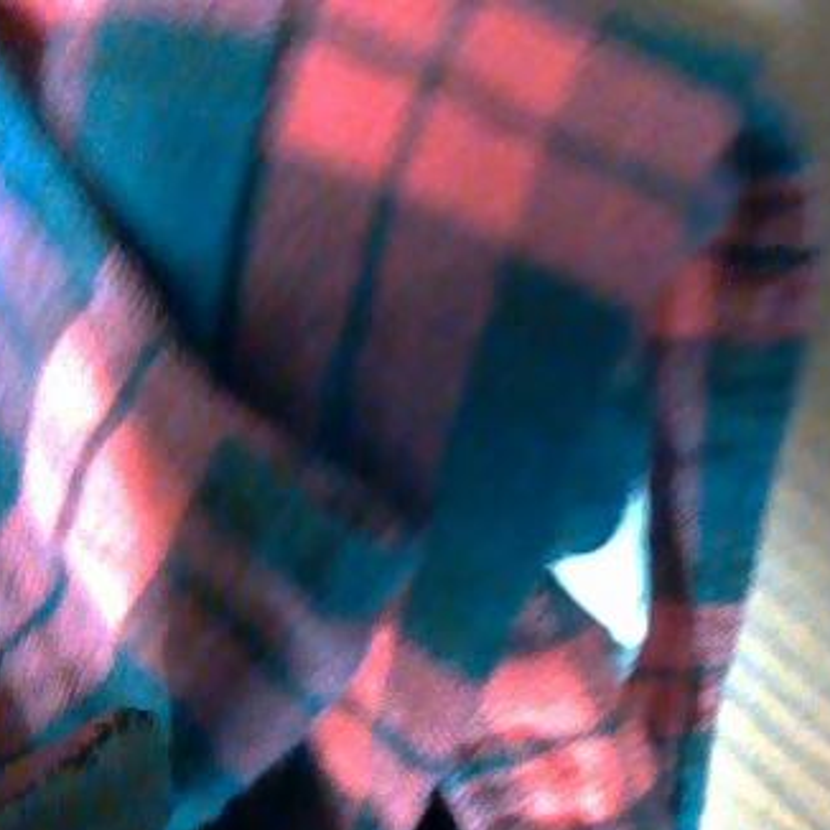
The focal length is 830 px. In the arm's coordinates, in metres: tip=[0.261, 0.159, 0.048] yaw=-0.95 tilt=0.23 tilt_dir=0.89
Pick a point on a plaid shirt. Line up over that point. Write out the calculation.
Plaid shirt: at (350, 276)
Spot straight below the gripper: (539, 699)
Gap right in the picture ≈ -0.020 m
Gap up in the picture ≈ 0.054 m
Picture right, in the arm's axes = (cos(yaw), sin(yaw)) = (cos(-0.95), sin(-0.95)) = (0.582, -0.813)
Picture up, in the arm's axes = (-sin(yaw), cos(yaw)) = (0.813, 0.582)
Move = gap right * picture right + gap up * picture up = -0.020 * (0.582, -0.813) + 0.054 * (0.813, 0.582) = (0.032, 0.048) m
Target = tip + move = (0.261, 0.159) + (0.032, 0.048) = (0.293, 0.207) m
Distance to move = sqrt(0.032^2 + 0.048^2) = 0.058 m
Lined up before moving (within 0.02 m)? 0.058 >= 0.02, so no
